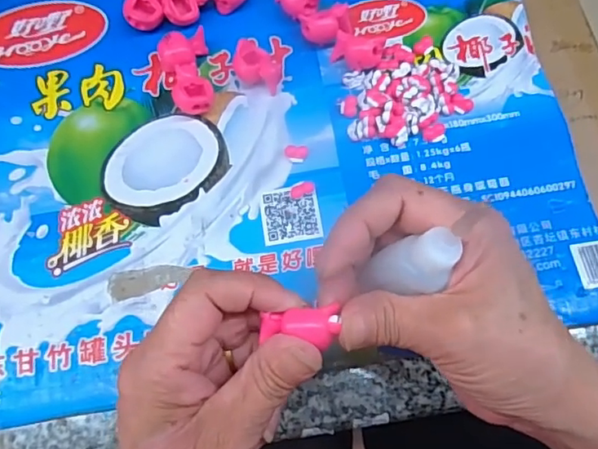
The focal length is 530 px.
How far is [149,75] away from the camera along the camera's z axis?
355 mm

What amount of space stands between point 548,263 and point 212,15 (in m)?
0.27

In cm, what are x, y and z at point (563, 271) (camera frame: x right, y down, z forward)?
(15.1, 2.7, 30.4)

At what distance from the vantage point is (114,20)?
0.37 meters

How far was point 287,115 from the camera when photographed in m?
0.34

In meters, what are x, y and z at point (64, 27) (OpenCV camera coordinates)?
(-0.167, -0.141, 0.371)

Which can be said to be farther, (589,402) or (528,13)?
(528,13)

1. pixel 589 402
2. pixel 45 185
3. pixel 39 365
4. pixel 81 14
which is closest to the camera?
pixel 589 402

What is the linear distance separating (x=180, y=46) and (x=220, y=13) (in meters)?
0.04

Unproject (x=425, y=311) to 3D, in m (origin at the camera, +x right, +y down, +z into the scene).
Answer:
(0.051, 0.035, 0.213)

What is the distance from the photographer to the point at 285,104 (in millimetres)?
345

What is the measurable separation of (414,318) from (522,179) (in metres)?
0.16

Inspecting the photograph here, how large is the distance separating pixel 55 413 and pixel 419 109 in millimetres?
278

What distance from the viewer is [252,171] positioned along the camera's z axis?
0.33 m

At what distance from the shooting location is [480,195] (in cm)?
32.2

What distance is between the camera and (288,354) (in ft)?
0.68

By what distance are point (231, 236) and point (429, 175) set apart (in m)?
0.13

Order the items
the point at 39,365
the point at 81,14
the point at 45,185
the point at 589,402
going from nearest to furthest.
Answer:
the point at 589,402 < the point at 39,365 < the point at 45,185 < the point at 81,14

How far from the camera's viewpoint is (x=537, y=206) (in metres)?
0.32

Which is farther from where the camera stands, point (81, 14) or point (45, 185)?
point (81, 14)

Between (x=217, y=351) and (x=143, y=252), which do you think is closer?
(x=217, y=351)

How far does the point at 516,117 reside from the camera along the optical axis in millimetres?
337

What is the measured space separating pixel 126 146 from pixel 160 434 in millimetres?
201
